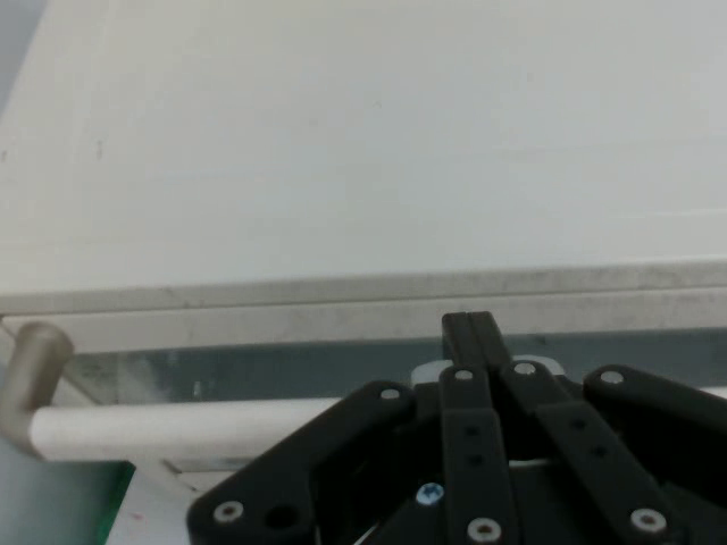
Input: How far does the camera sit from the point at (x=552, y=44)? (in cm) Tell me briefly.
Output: I'd say 28.6 cm.
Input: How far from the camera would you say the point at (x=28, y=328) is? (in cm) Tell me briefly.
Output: About 26.4 cm.
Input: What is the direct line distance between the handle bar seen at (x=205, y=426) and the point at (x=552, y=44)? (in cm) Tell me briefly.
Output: 20.4 cm or so.
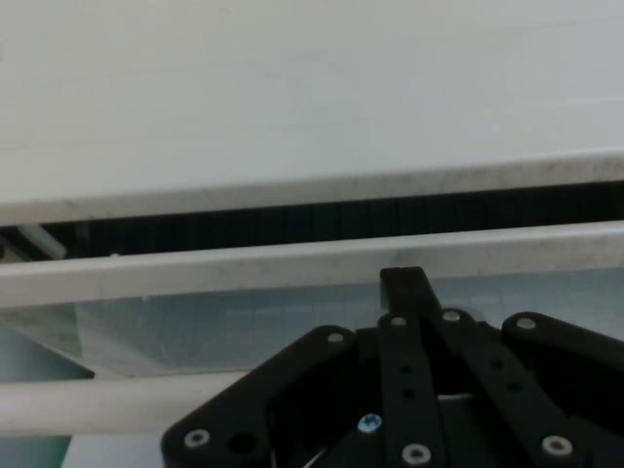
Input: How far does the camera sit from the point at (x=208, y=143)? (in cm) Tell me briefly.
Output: I'd say 19.1 cm.
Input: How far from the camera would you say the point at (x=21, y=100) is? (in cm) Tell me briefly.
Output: About 21.3 cm.
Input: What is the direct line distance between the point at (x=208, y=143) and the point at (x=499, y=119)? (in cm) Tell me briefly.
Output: 9.1 cm or so.
